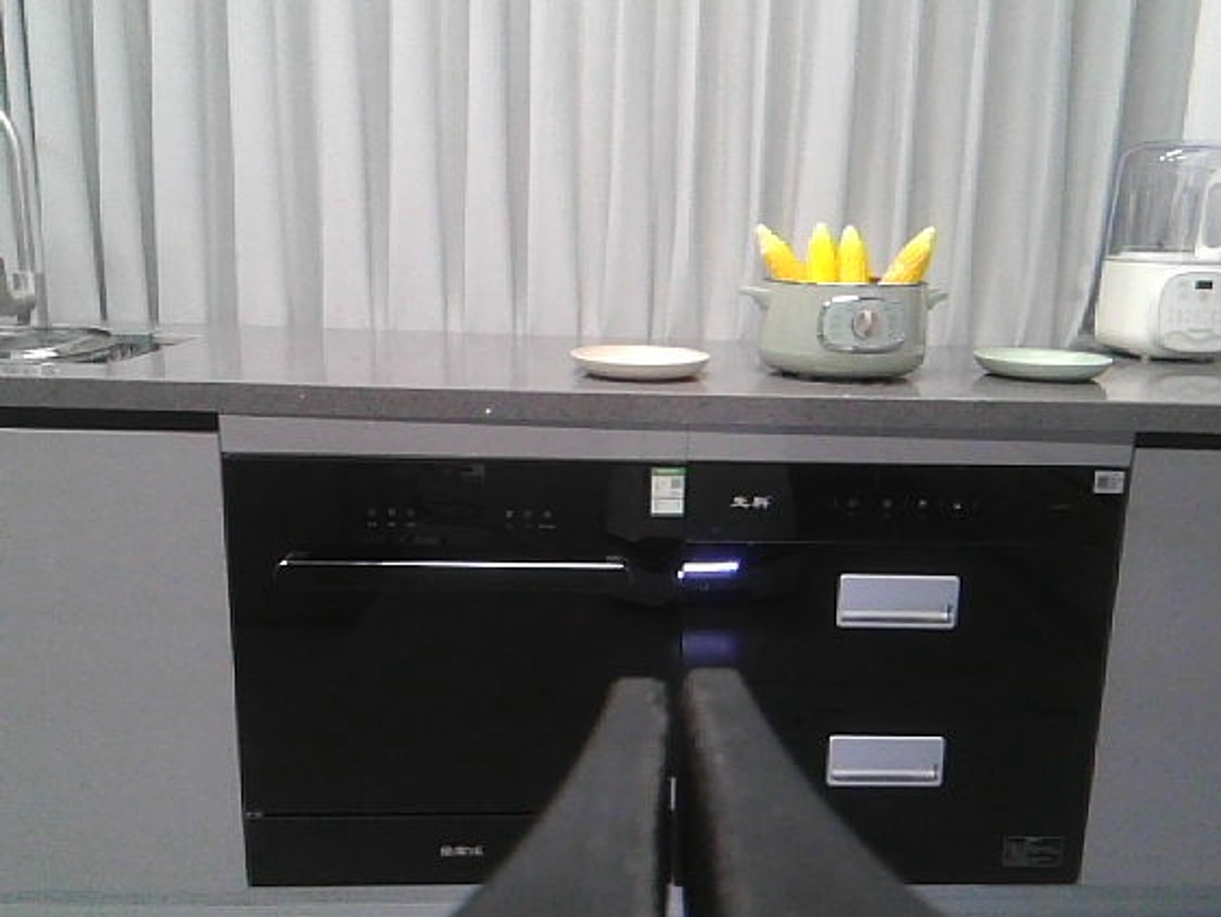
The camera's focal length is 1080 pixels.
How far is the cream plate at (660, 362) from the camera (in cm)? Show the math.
Actual size ≈ 18.3 cm
Endpoints: (574, 362), (709, 362)
Apparent size = 709 - 574 = 135 px
Distance = focal length * actual size / apparent size = 1080 * 18.3 / 135 = 146.4 cm
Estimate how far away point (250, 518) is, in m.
1.35
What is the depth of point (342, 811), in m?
1.46
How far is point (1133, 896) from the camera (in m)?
1.58
